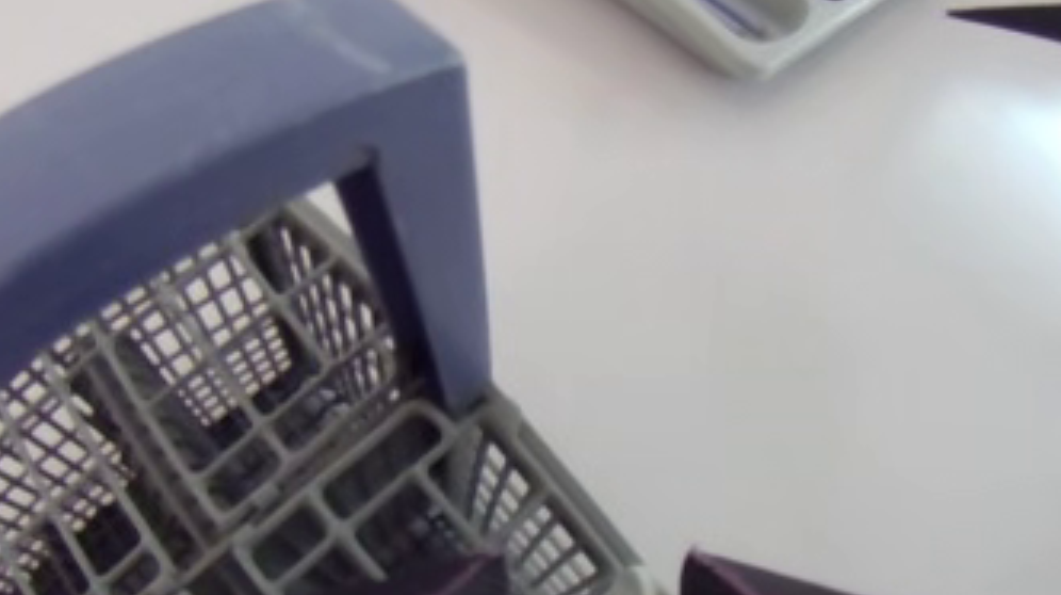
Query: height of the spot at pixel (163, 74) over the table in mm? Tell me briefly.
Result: Its height is 213 millimeters.
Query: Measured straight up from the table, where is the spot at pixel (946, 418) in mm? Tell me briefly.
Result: Its height is 0 millimeters.
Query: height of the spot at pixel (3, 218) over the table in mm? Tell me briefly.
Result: Its height is 214 millimeters.
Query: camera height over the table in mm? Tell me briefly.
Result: The camera is at 249 millimeters.
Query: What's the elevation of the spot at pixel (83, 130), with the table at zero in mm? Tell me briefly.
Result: Its height is 214 millimeters.
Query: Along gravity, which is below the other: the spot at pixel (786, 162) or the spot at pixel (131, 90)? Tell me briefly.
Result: It's the spot at pixel (786, 162).
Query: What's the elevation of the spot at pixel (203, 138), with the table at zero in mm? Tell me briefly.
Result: It's 211 millimeters up.
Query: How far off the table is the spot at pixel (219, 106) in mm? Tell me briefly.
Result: Its height is 211 millimeters.
